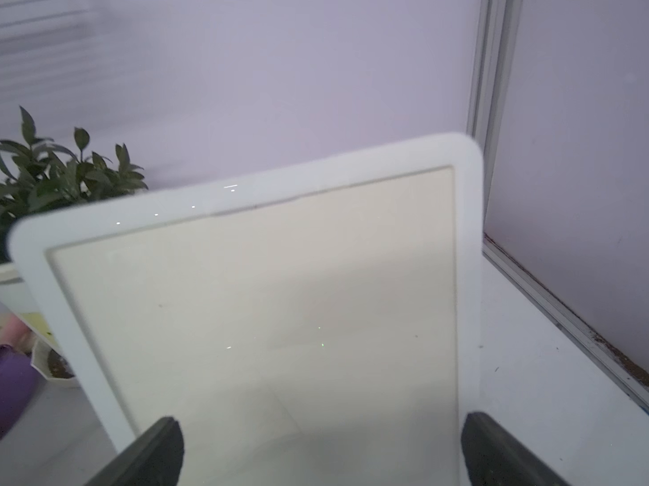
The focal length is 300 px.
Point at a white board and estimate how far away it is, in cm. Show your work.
Position in the image: (267, 300)
Endpoints: (53, 332), (480, 332)
Apparent size = 480 − 53 = 427 px
True size ≈ 17.7 cm
Depth = focal length × true size ÷ apparent size = 300 × 17.7 ÷ 427 = 12.4 cm
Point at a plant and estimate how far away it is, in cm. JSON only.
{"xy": [35, 185], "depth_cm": 24.5}
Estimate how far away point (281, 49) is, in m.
0.349
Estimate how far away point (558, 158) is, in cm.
32.5
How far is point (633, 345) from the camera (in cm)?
28.3
